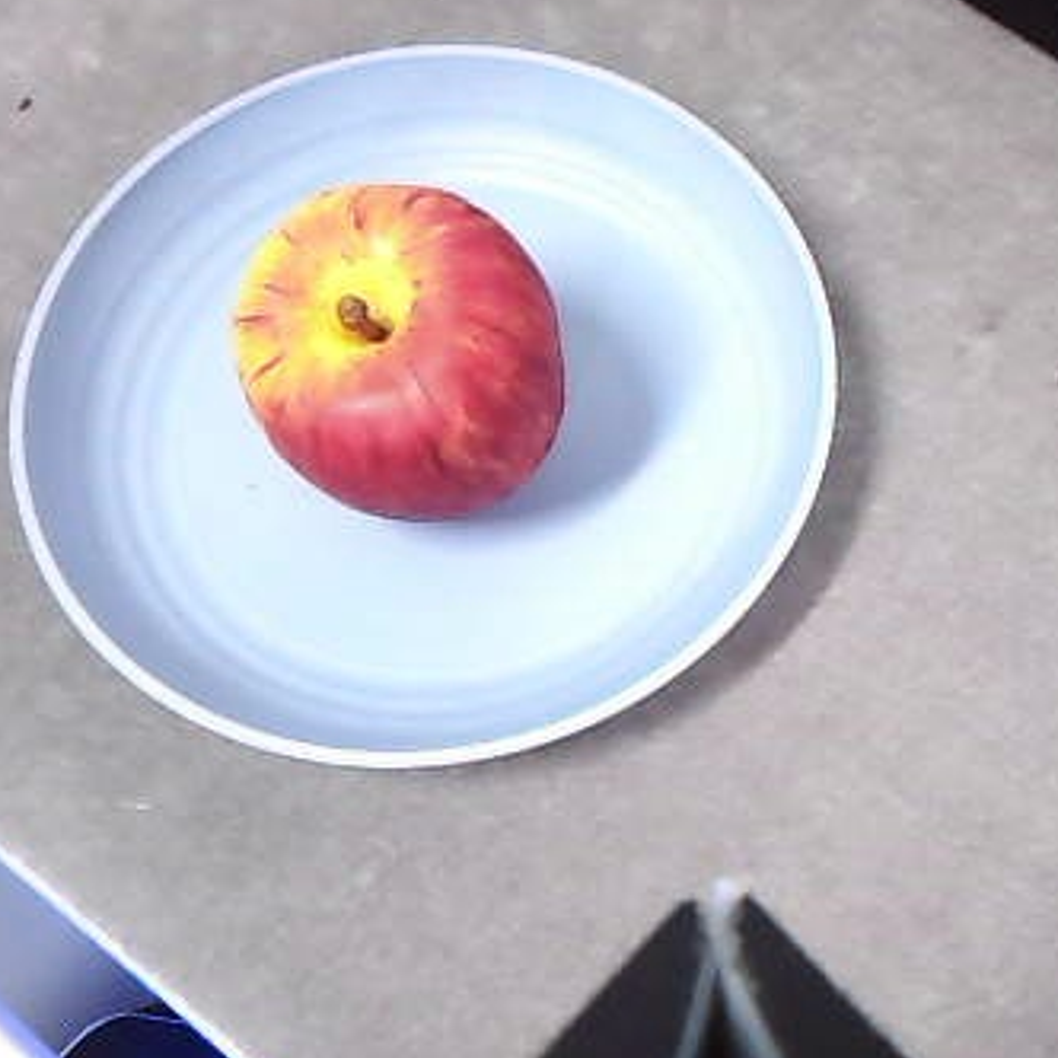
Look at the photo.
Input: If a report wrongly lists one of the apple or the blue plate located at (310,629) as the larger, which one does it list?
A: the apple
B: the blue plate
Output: A
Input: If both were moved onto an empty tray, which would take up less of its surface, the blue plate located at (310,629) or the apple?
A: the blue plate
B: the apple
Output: B
